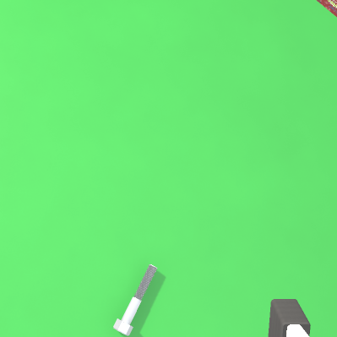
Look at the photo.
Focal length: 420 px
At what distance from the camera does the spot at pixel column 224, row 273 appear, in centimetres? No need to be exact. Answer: 28 centimeters.
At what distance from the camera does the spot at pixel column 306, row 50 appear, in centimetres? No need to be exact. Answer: 34 centimeters.
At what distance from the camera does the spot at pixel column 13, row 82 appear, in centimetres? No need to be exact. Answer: 28 centimeters.
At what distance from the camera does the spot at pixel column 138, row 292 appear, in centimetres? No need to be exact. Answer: 26 centimeters.
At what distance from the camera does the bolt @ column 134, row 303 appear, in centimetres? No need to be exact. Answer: 25 centimeters.
